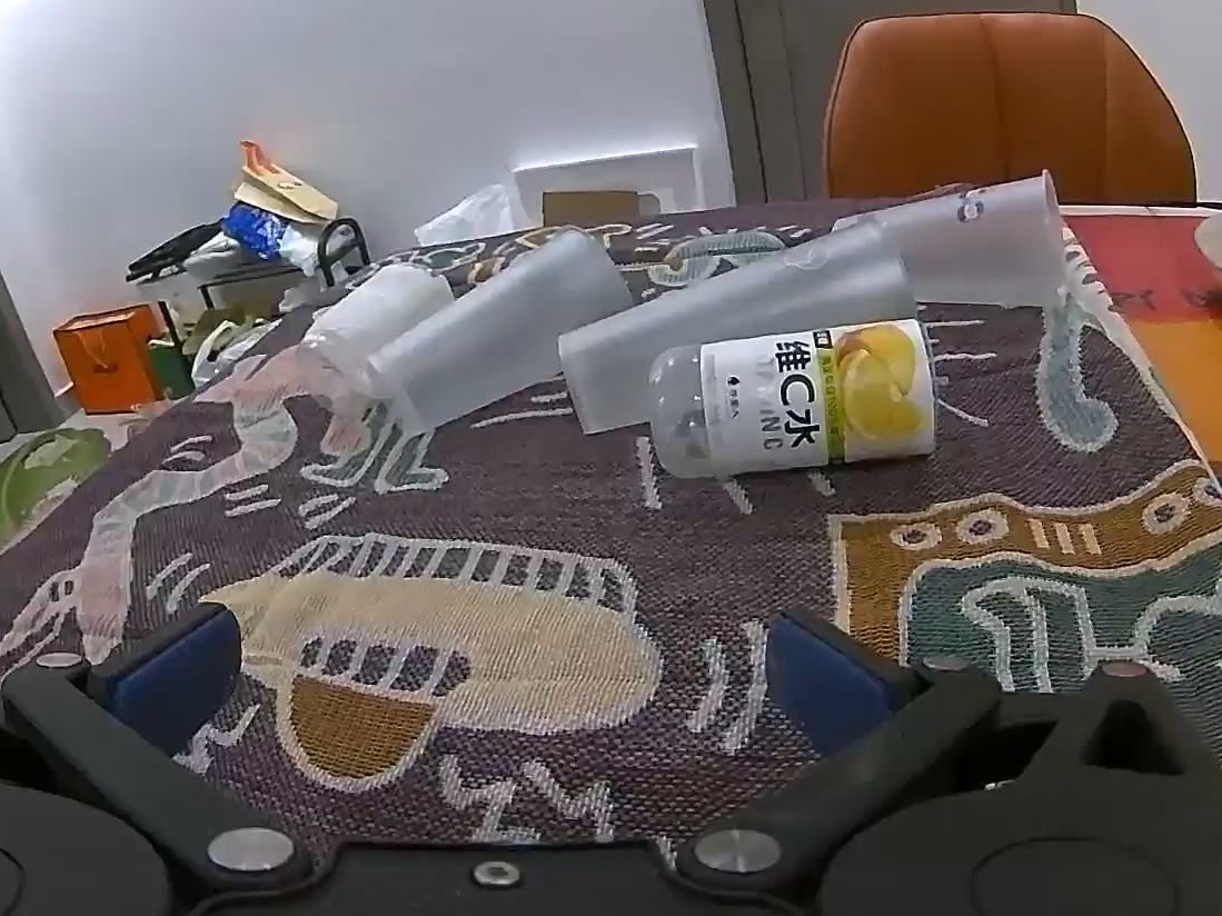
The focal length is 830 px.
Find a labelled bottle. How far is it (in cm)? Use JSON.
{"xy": [846, 394], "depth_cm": 32.7}
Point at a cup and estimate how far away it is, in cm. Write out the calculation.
Position in the image: (494, 344)
Edges: (392, 407), (616, 267)
Size in the image = sqrt((616 - 392)^2 + (407 - 267)^2) = 264 px
Actual size: about 15.2 cm
Depth = focal length * actual size / size in the image = 830 * 15.2 / 264 = 47.8 cm
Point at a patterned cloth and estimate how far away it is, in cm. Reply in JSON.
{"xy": [506, 629], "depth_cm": 32.7}
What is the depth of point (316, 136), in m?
2.115
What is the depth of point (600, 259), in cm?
47.4
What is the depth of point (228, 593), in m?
0.385
